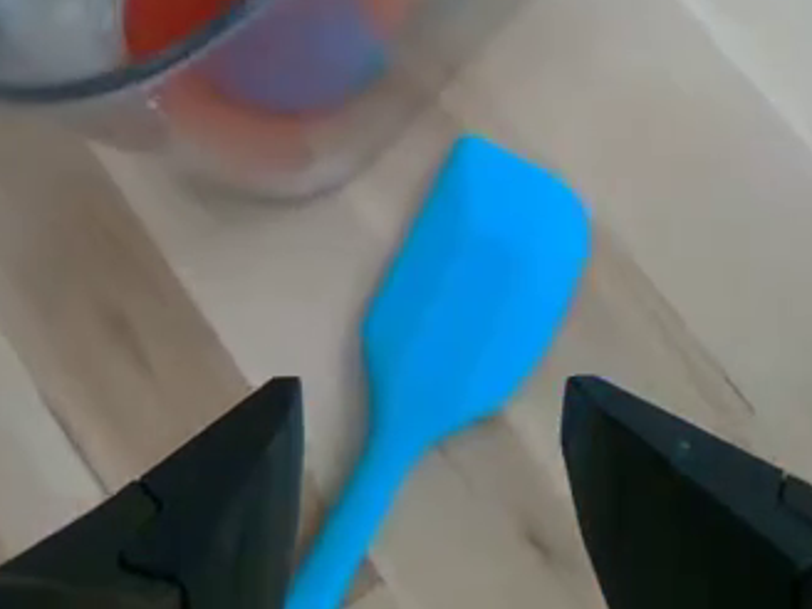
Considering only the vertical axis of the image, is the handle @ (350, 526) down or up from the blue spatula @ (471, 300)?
down
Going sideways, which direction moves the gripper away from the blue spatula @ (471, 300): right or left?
left
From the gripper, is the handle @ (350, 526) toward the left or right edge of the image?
left
